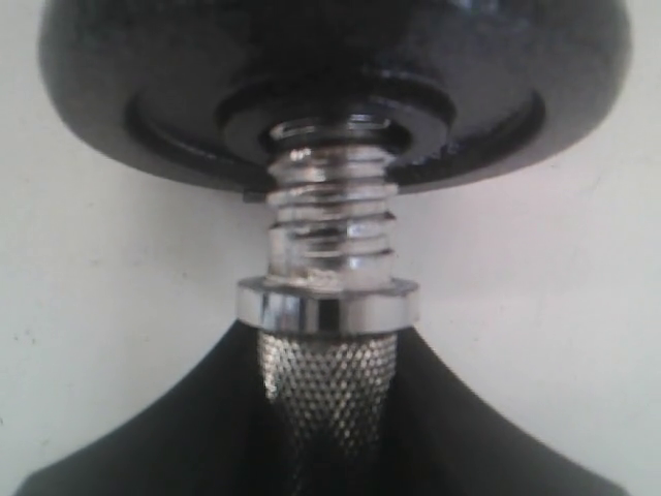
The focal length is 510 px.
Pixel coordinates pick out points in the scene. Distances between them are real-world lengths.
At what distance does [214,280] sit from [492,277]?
0.290ft

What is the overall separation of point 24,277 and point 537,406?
161mm

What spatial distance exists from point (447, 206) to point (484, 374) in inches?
2.17

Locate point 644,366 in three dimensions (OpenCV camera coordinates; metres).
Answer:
(0.107, 0.048, 0.174)

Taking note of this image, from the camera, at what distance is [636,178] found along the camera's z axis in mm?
180

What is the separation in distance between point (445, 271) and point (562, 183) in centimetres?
5.2

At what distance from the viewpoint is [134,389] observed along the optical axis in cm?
14.4

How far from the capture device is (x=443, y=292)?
16.3 cm

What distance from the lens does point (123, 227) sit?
147 mm

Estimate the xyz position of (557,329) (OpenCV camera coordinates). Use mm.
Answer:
(75, 34, 169)

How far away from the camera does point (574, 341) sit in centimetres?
17.0

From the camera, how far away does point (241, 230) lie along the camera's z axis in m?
0.154

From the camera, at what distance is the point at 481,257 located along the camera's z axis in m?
0.166

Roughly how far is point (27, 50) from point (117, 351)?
0.091 m

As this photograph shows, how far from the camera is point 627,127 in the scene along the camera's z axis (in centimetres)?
18.2

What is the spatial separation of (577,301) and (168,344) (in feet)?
0.431

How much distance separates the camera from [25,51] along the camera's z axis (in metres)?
0.150

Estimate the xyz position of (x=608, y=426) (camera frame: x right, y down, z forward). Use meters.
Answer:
(0.093, 0.066, 0.170)
